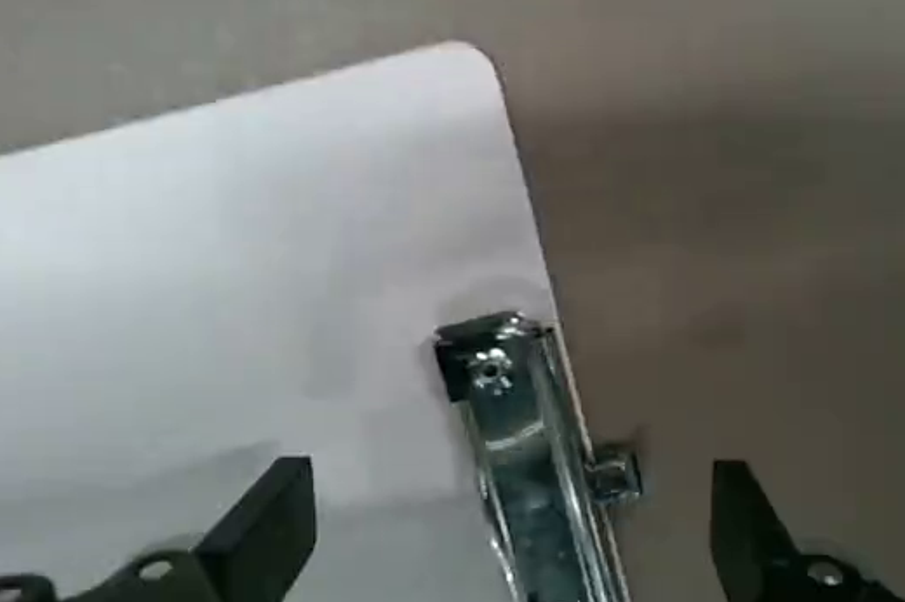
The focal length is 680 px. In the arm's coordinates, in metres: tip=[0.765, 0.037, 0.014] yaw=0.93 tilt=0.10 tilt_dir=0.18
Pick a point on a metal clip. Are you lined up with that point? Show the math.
Metal clip: at (547, 489)
Going straight down, the gripper lands at: (516, 451)
Gap right in the picture ≈ 0.008 m
Gap up in the picture ≈ -0.010 m
Picture right, in the arm's axes = (cos(yaw), sin(yaw)) = (cos(0.93), sin(0.93)) = (0.598, 0.802)
Picture up, in the arm's axes = (-sin(yaw), cos(yaw)) = (-0.802, 0.598)
Move = gap right × picture right + gap up × picture up = 0.008 × (0.598, 0.802) + (-0.010) × (-0.802, 0.598) = (0.013, 0.000) m
Goal = tip + move = (0.765, 0.037) + (0.013, 0.000) = (0.778, 0.037) m
Distance to move = √(0.013² + 0.000²) = 0.013 m
Lined up (within 0.02 m)? 0.013 < 0.02, so yes
